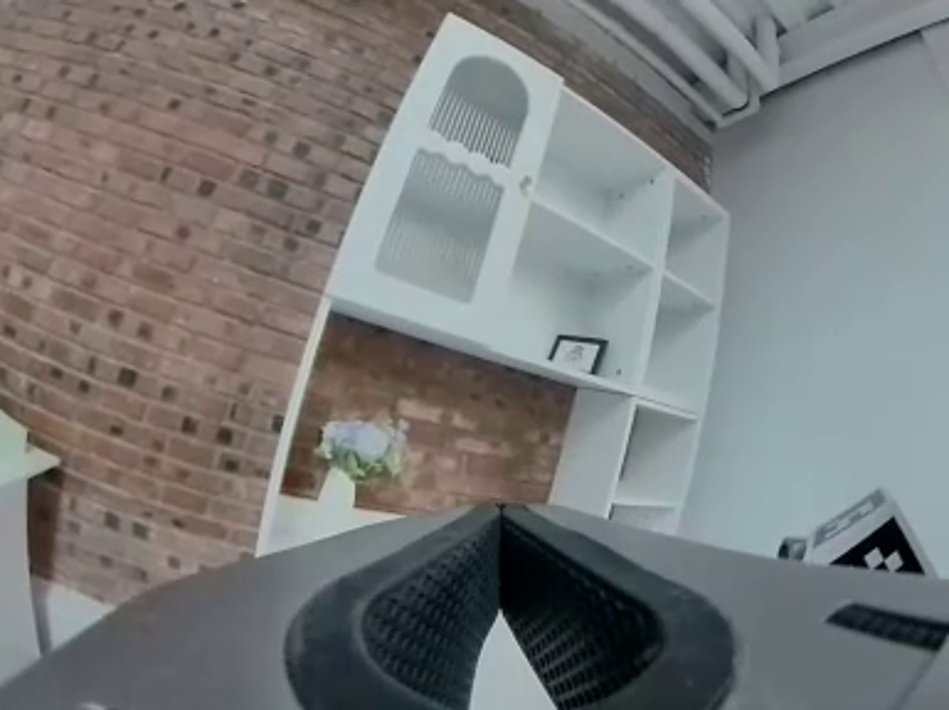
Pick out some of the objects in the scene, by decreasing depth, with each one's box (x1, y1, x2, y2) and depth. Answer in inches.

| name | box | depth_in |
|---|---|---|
| white desk | [259, 493, 399, 555] | 27.6 |
| white shelf cabinet | [325, 17, 727, 532] | 27.5 |
| white flower vase | [318, 468, 357, 535] | 25.5 |

